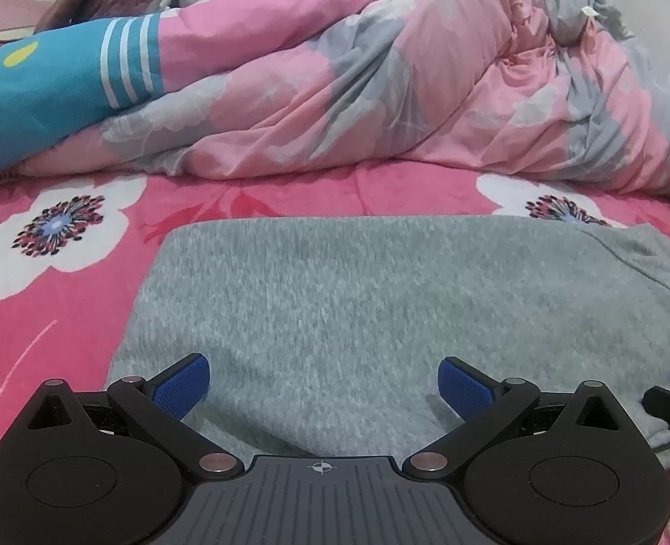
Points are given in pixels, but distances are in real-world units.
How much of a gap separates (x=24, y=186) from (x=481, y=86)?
0.705 metres

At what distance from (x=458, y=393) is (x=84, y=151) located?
495mm

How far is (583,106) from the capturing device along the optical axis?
15.59 inches

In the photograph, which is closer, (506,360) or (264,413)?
(264,413)

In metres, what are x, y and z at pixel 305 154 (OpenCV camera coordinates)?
(-0.031, -0.128, 0.376)

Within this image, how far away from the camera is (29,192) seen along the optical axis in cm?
37.7

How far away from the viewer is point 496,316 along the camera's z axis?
201 mm

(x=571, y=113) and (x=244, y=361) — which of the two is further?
(x=571, y=113)

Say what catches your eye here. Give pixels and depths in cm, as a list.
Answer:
- pink flowered bedspread [50,266]: 25.7 cm
- soft grey knitted garment [346,305]: 20.6 cm

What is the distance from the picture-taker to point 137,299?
0.191m

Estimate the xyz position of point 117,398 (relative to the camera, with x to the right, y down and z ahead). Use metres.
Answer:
(-0.056, 0.033, 0.077)

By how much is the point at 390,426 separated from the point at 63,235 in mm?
366

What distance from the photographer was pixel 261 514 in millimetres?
45

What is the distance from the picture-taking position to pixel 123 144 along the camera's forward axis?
14.57 inches

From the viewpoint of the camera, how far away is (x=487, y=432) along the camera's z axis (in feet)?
0.226

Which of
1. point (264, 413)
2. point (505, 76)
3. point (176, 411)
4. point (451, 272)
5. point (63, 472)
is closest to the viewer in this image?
point (63, 472)

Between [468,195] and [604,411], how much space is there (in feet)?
1.159

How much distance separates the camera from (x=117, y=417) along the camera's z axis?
3.13 inches
